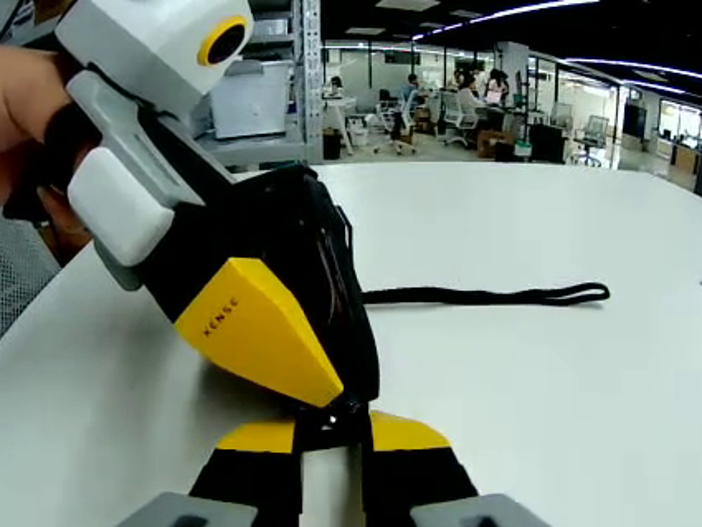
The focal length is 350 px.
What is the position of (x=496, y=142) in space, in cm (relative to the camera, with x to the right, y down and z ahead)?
(180.2, -146.2, 385.5)

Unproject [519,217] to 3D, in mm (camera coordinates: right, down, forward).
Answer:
(179, -47, 338)

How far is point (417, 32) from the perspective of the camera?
5.06 m

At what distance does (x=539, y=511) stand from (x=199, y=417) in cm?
14.0

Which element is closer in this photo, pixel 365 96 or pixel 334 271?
pixel 334 271

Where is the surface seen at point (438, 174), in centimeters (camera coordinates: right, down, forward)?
(12.9, -13.0, 49.1)

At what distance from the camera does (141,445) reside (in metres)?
0.11

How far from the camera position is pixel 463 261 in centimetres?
25.4

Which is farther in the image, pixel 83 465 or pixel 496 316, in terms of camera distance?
pixel 496 316

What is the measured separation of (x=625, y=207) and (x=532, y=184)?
6.05 inches

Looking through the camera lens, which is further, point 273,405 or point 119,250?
point 273,405

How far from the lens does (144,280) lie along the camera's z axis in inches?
3.61

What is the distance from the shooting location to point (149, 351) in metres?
0.16

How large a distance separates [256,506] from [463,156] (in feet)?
14.85

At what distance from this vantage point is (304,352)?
98 millimetres

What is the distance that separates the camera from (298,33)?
1325mm

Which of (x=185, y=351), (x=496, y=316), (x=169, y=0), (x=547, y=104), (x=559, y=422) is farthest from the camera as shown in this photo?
(x=547, y=104)

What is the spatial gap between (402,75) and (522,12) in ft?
7.85

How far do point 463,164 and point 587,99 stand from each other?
627.3 cm

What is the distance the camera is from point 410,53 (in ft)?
17.05

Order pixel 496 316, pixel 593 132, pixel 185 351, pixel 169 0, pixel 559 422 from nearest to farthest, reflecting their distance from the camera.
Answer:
1. pixel 169 0
2. pixel 559 422
3. pixel 185 351
4. pixel 496 316
5. pixel 593 132

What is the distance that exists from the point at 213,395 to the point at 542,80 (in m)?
6.62

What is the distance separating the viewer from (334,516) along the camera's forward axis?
94 mm
